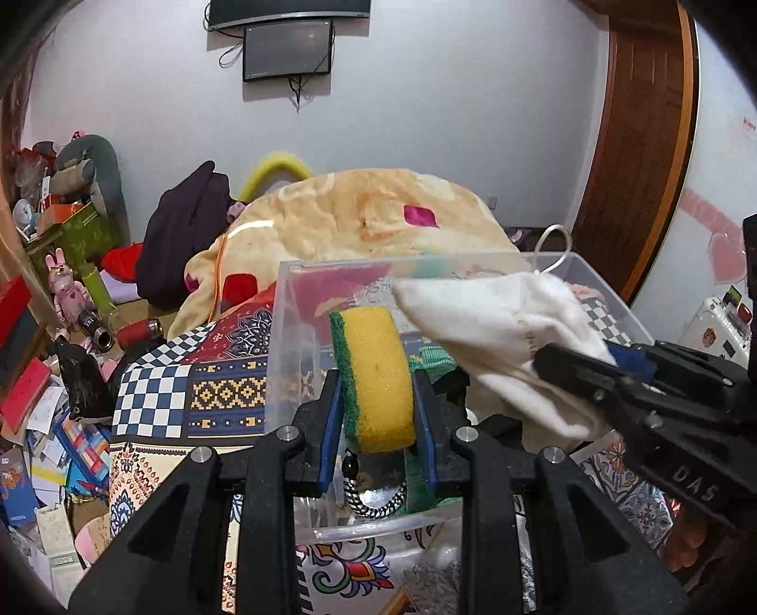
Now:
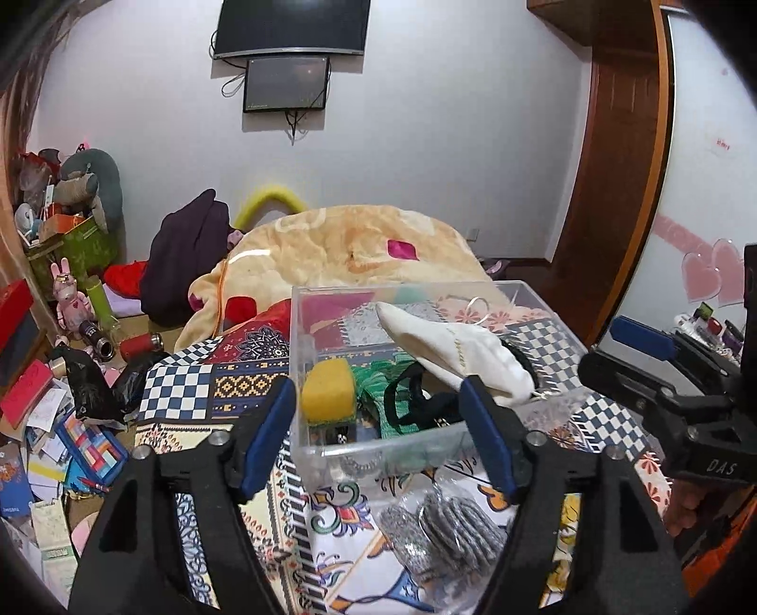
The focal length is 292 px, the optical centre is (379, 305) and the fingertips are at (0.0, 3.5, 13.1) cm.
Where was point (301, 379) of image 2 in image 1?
[285, 388]
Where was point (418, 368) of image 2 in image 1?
[461, 377]
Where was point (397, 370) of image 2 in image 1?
[429, 377]
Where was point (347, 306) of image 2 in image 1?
[359, 282]
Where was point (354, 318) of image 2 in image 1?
[368, 296]
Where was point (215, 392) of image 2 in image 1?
[192, 403]
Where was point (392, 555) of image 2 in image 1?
out of view
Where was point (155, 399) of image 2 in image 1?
[128, 410]
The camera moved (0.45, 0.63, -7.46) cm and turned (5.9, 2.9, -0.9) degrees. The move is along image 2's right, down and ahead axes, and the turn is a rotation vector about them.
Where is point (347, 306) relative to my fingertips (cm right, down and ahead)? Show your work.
Same point in image 1: (359, 282)
Lens distortion: small
With the camera's turn undone = (359, 282) rotated by (-5.9, -2.9, 0.9) degrees = (344, 312)
Disparity in y = 312 - 306 = 6 px, too small to triangulate
Depth by eye: about 27.9 cm
Right of the camera = (x - centre x) * depth / focal length = (347 - 379) * 27.9 / 292 = -3.1 cm
Down from the camera = (y - centre y) * depth / focal length = (306 - 305) * 27.9 / 292 = 0.1 cm
From the fingertips = (right, down, depth) - fingertips = (-3.1, 0.1, 27.9) - (0.0, 3.5, 13.1) = (-3.1, -3.4, 14.8) cm
Between the fingers? no
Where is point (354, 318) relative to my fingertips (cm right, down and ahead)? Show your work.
Same point in image 1: (368, 296)
Lens distortion: small
With the camera's turn undone = (368, 296) rotated by (-5.9, -2.9, 0.9) degrees = (353, 326)
Disparity in y = 326 - 318 = 8 px, too small to triangulate
Depth by eye: about 28.9 cm
Right of the camera = (x - centre x) * depth / focal length = (354 - 379) * 28.9 / 292 = -2.5 cm
Down from the camera = (y - centre y) * depth / focal length = (318 - 305) * 28.9 / 292 = 1.3 cm
From the fingertips = (right, down, depth) - fingertips = (-2.5, 1.3, 28.9) - (0.0, 3.5, 13.1) = (-2.5, -2.2, 15.8) cm
Between the fingers? no
